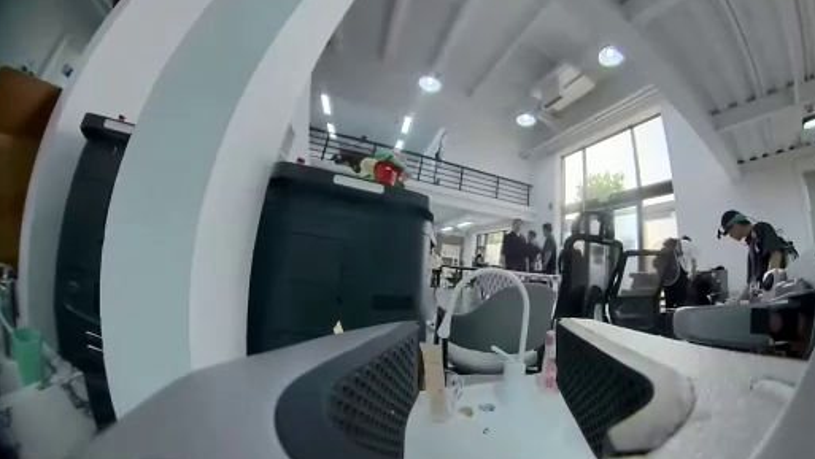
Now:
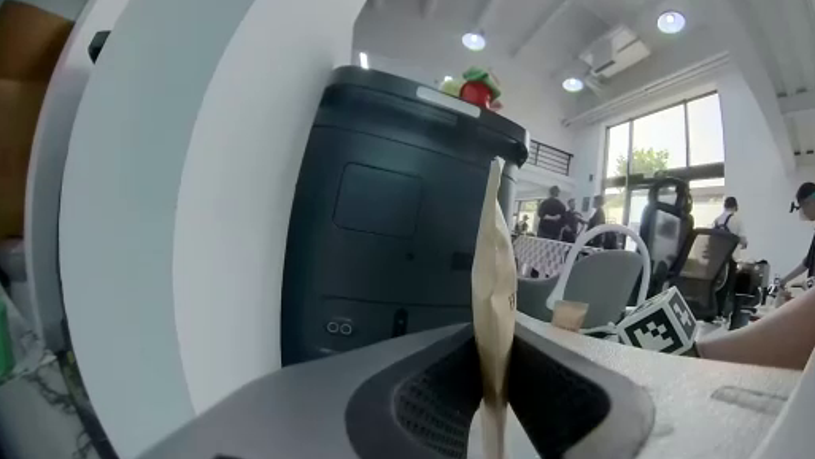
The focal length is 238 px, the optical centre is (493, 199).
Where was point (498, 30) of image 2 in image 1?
[452, 72]
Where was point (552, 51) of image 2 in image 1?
[504, 90]
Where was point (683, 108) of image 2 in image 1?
[630, 133]
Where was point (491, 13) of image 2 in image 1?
[446, 56]
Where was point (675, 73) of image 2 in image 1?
[620, 102]
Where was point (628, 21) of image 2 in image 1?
[572, 57]
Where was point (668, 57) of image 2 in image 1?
[614, 87]
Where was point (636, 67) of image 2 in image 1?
[584, 99]
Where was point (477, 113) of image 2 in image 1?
[382, 189]
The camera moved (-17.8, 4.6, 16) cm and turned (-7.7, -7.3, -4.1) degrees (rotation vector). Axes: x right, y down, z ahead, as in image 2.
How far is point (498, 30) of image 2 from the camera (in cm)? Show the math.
In image 1: (452, 72)
Lens distortion: too large to triangulate
Estimated depth ~ 488.9 cm
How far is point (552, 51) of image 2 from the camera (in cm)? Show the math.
In image 1: (504, 90)
Lens distortion: too large to triangulate
Estimated depth ~ 521.2 cm
